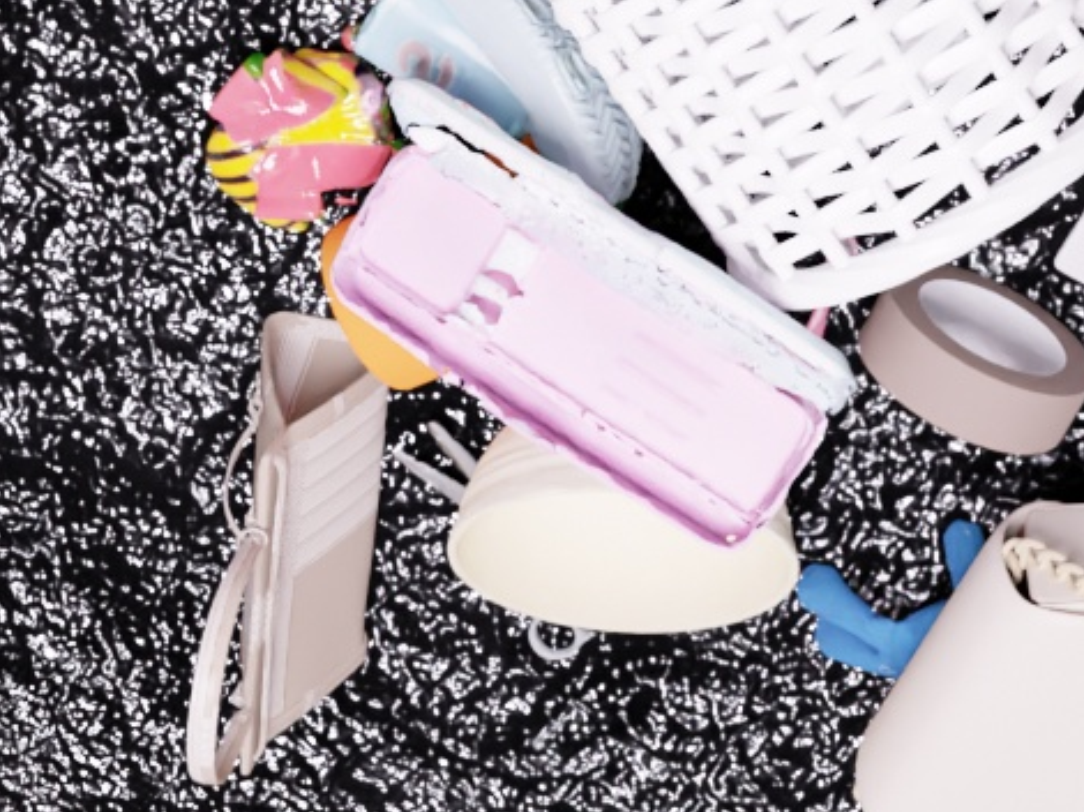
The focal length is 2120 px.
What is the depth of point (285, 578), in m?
0.881
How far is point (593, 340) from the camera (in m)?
0.739
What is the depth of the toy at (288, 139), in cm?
89.8
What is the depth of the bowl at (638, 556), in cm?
92.2
